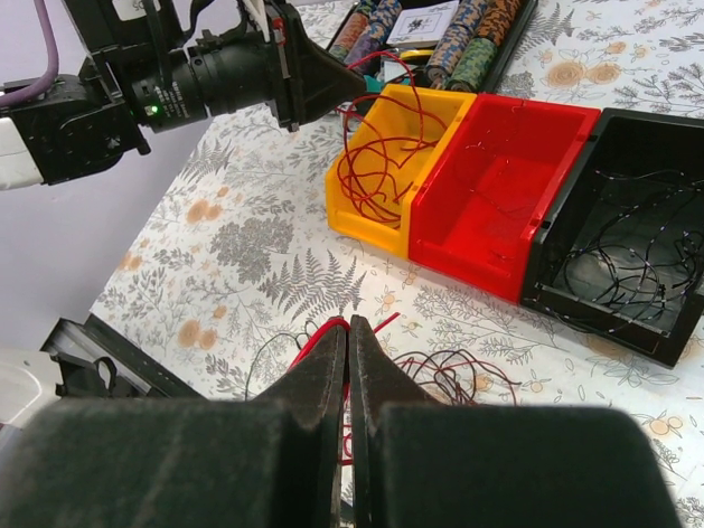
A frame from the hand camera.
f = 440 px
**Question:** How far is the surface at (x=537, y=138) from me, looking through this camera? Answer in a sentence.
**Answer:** From the viewpoint of this photo, the surface at (x=537, y=138) is 438mm away.

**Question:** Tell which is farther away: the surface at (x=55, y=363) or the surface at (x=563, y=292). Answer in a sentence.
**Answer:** As for the surface at (x=55, y=363) and the surface at (x=563, y=292), the farther away is the surface at (x=55, y=363).

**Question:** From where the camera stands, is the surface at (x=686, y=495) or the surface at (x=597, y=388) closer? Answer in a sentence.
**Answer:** Of the surface at (x=686, y=495) and the surface at (x=597, y=388), the one in front from the camera's view is the surface at (x=686, y=495).

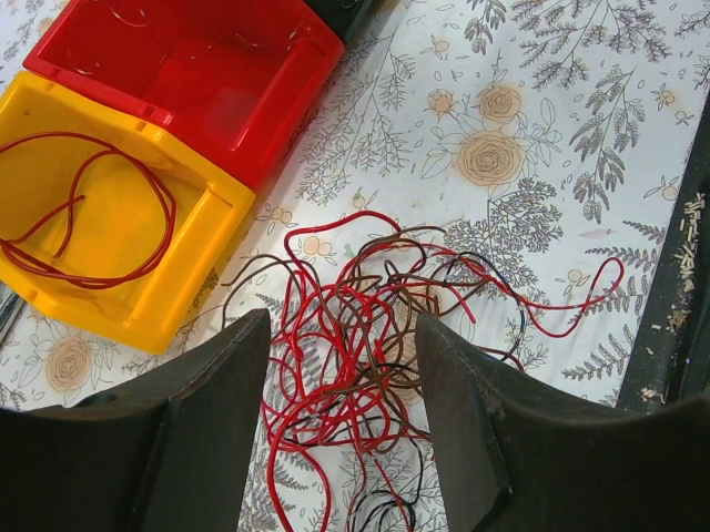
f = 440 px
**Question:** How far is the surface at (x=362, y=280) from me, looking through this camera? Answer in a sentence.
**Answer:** From the viewpoint of this photo, the surface at (x=362, y=280) is 277mm away.

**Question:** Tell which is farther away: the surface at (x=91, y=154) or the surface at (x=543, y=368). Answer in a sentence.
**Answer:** As for the surface at (x=91, y=154) and the surface at (x=543, y=368), the farther away is the surface at (x=91, y=154).

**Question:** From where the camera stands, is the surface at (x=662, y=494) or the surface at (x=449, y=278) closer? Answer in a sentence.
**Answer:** Of the surface at (x=662, y=494) and the surface at (x=449, y=278), the one in front from the camera's view is the surface at (x=662, y=494).

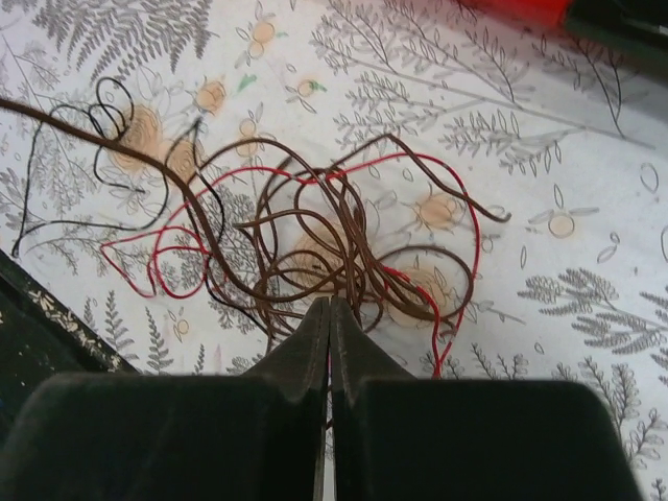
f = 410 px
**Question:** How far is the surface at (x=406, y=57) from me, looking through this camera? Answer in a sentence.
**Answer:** From the viewpoint of this photo, the surface at (x=406, y=57) is 185mm away.

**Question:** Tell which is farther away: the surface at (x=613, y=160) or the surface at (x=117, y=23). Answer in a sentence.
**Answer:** As for the surface at (x=613, y=160) and the surface at (x=117, y=23), the farther away is the surface at (x=117, y=23).

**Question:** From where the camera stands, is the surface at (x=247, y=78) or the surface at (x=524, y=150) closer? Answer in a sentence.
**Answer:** Of the surface at (x=247, y=78) and the surface at (x=524, y=150), the one in front from the camera's view is the surface at (x=524, y=150).

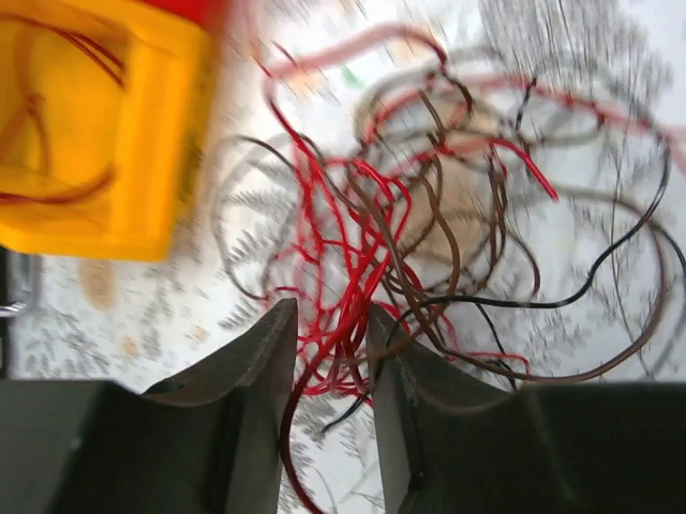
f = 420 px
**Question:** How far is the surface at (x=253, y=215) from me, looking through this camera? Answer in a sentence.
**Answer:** From the viewpoint of this photo, the surface at (x=253, y=215) is 228mm away.

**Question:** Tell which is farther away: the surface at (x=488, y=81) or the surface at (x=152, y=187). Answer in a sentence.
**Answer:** As for the surface at (x=488, y=81) and the surface at (x=152, y=187), the farther away is the surface at (x=152, y=187).

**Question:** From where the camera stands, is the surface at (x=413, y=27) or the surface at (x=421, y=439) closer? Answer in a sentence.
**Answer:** Of the surface at (x=413, y=27) and the surface at (x=421, y=439), the one in front from the camera's view is the surface at (x=421, y=439).

